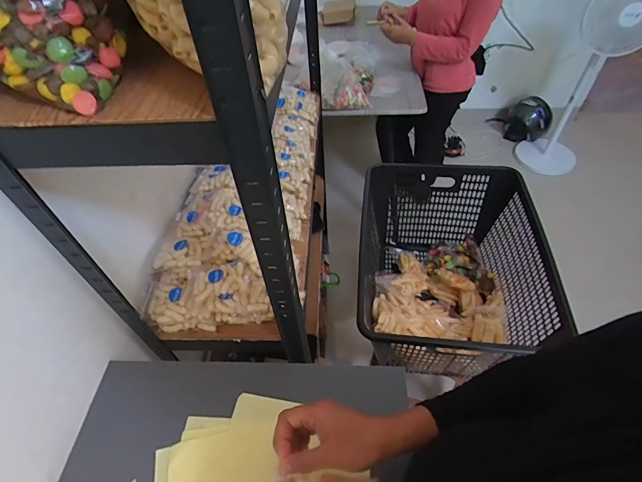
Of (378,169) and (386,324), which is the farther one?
(378,169)

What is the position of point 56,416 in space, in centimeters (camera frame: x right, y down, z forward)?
(-36.6, 24.3, 51.1)

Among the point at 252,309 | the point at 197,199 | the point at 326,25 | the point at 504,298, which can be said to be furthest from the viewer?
the point at 326,25

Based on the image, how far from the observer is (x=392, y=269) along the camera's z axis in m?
1.148

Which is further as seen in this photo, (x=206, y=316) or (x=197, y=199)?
(x=197, y=199)

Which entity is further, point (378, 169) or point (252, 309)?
point (378, 169)

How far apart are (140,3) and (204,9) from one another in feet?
0.312

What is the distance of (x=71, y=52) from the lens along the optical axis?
0.328 metres

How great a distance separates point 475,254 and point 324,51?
791mm

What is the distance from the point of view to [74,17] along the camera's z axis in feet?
1.052

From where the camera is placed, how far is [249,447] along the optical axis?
528mm

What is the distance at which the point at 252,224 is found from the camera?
16.98 inches

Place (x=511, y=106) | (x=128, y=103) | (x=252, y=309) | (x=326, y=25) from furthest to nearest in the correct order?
(x=511, y=106) > (x=326, y=25) > (x=252, y=309) > (x=128, y=103)

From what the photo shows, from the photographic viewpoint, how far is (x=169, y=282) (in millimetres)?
724

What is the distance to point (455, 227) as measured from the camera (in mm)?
1162

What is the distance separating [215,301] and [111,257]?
0.610 ft

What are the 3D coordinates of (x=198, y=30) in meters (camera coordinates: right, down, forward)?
(-0.089, -0.153, 0.269)

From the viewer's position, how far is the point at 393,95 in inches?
50.53

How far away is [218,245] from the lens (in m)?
0.708

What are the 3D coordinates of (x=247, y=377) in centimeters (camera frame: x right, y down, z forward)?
(-11.6, 21.5, 58.3)

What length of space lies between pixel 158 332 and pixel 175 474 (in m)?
0.250

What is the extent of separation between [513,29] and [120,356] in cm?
149.9

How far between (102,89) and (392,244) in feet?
3.232
